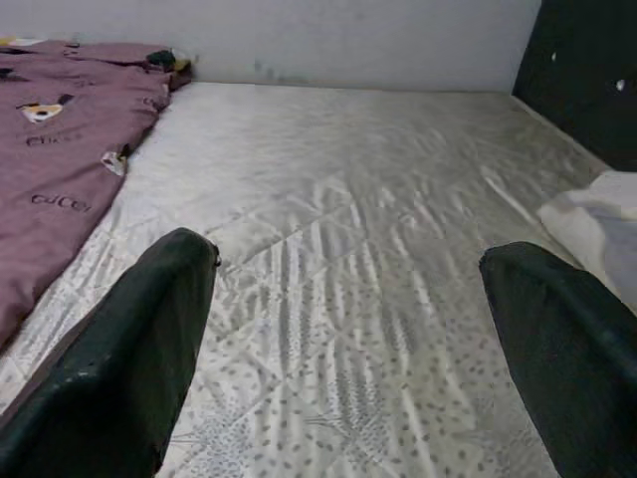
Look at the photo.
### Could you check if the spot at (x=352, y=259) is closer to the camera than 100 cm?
yes

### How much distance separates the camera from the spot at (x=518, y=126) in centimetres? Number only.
113.4

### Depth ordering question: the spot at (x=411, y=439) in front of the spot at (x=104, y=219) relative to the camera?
yes

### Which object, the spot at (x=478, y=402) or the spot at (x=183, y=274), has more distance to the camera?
spot at (x=478, y=402)

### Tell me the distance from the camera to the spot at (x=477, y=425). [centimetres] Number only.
44.2

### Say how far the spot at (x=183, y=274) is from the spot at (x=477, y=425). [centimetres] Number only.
46.0

